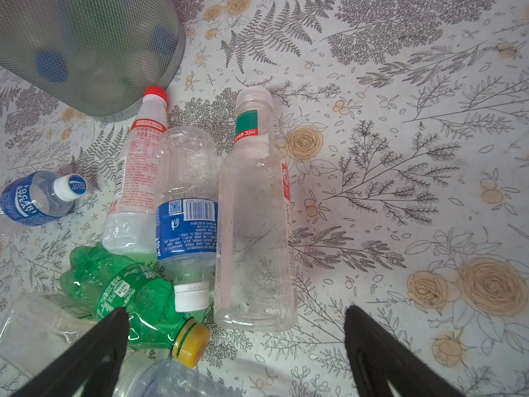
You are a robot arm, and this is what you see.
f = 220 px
Horizontal direction the green bottle must be moved in the image to align with the gripper: right.
In the frame, the green bottle relative to the green-and-red neck label at pixel <248, 117> is on the left.
The gripper lines up with the blue label at pixel <186, 217> by moving to the left.
Toward the blue label at pixel <186, 217>, the green bottle must move in the image in this vertical direction: up.
